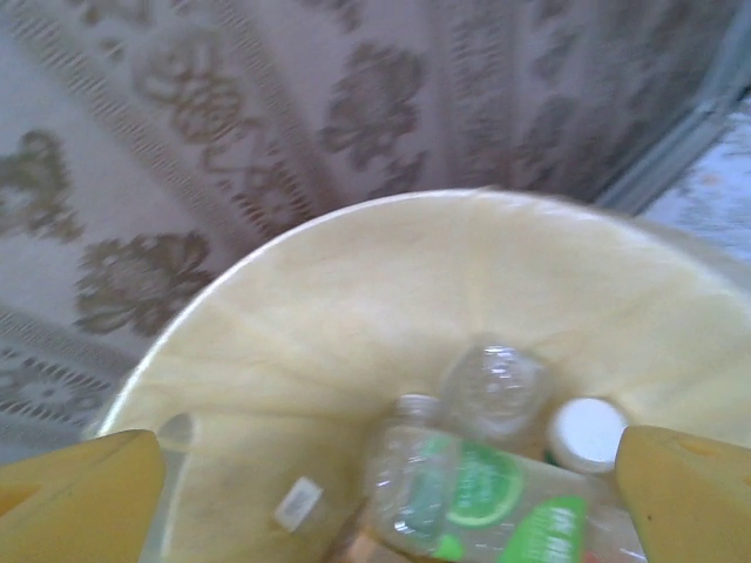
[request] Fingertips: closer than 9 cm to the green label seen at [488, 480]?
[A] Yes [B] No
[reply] B
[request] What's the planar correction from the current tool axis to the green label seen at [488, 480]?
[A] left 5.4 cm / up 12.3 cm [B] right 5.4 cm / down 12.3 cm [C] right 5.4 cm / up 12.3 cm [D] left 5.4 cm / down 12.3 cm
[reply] B
